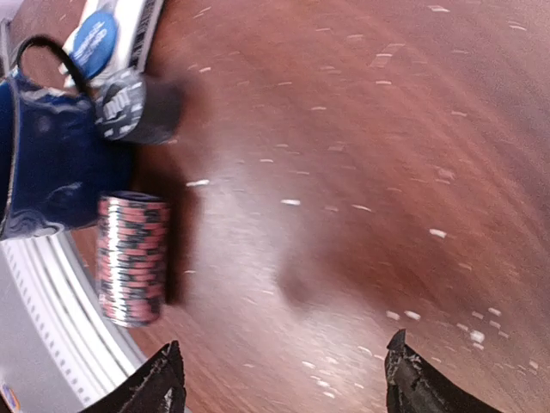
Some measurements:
The depth of the spot at pixel 61,331 is 20.8 centimetres.
Looking through the camera, the spot at pixel 463,141 is about 11.5 centimetres away.
When the spot at pixel 357,341 and the dark cup at 43,163 are compared by distance to the camera, the closer is the dark cup at 43,163.
As far as I can tell, the spot at pixel 372,188 is 12.9 centimetres from the camera.
The range from the camera to the spot at pixel 138,351 is 17.6 centimetres.
